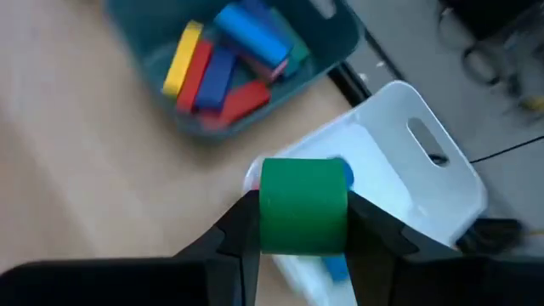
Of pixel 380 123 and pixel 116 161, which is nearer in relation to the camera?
pixel 116 161

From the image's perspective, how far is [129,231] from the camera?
0.227 m

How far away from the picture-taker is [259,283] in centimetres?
24.6

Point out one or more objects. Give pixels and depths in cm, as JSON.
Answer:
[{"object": "green block", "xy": [303, 206], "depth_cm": 8.8}]

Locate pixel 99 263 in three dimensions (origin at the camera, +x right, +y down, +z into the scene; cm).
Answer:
(-2.3, 1.4, 3.5)

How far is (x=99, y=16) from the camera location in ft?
0.893

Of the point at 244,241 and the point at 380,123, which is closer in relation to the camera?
the point at 244,241

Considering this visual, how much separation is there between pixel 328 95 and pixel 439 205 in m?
0.167

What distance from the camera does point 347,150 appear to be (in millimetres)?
309

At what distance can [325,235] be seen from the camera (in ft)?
0.290

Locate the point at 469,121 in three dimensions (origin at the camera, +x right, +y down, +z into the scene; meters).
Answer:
(1.168, -0.194, 1.616)

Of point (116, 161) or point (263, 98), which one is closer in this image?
point (116, 161)

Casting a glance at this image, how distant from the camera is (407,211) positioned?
0.307 metres

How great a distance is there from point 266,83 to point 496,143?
1.906m

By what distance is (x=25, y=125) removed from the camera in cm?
22.6

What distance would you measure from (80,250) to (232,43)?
225mm

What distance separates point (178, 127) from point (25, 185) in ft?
0.414

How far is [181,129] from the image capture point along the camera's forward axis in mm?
264
